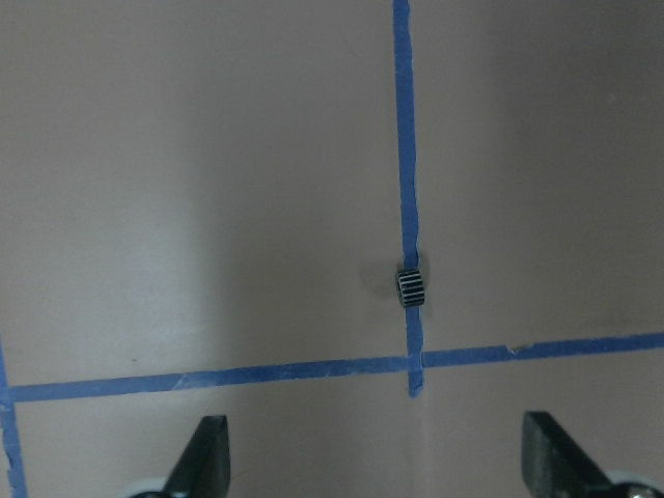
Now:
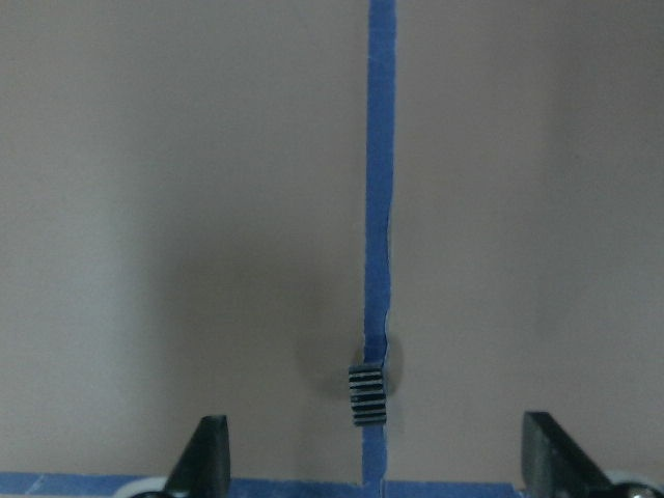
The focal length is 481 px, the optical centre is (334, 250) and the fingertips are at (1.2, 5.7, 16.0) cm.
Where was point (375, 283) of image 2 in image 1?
[408, 218]
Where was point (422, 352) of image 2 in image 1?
[444, 261]
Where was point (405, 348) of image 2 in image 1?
[431, 260]
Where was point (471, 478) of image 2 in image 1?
[480, 344]
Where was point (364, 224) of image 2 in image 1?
[398, 180]
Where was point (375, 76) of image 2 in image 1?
[399, 84]
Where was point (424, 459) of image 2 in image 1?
[450, 334]
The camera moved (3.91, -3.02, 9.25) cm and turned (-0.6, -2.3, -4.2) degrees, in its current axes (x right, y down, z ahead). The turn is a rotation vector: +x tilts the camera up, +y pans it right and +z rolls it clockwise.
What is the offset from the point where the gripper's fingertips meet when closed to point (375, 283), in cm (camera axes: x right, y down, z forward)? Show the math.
Same point in image 1: (408, 218)
Lens distortion: small
Without the rotation = (408, 218) rotated by (0.6, 2.3, 4.2) degrees = (430, 219)
Parallax in y = 219 - 283 = -64 px
Pixels from centre = 219 - 250 = -31 px
Depth = (focal length · move down - pixels from centre · move ahead) / parallax = (481 · (-3.02) - (-31) · 9.25) / (-64) = (-1452.62 - (-286.75)) / (-64) = -1165.87 / (-64) = 18.2 cm
Right of the camera = (x - centre x) · depth / focal length = (375 - 334) · 18.2 / 481 = 1.6 cm
Down from the camera = (y - centre y) · depth / focal length = (283 - 250) · 18.2 / 481 = 1.2 cm
From the fingertips = (right, down, depth) - fingertips = (1.6, 1.2, 18.2) - (1.2, 5.7, 16.0) = (0.4, -4.5, 2.2) cm
If I closed now, would that point be between the fingertips? no
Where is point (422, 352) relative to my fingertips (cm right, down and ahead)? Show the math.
Same point in image 1: (444, 261)
Lens distortion: small
Without the rotation = (444, 261) rotated by (0.6, 2.3, 4.2) degrees = (464, 265)
Parallax in y = 265 - 352 = -87 px
Pixels from centre = 265 - 250 = 15 px
Depth = (focal length · move down - pixels from centre · move ahead) / parallax = (481 · (-3.02) - 15 · 9.25) / (-87) = (-1452.62 - 138.75) / (-87) = -1591.37 / (-87) = 18.3 cm
Right of the camera = (x - centre x) · depth / focal length = (422 - 334) · 18.3 / 481 = 3.3 cm
Down from the camera = (y - centre y) · depth / focal length = (352 - 250) · 18.3 / 481 = 3.9 cm
From the fingertips = (right, down, depth) - fingertips = (3.3, 3.9, 18.3) - (1.2, 5.7, 16.0) = (2.1, -1.8, 2.3) cm
If I closed now, would that point be between the fingertips? no
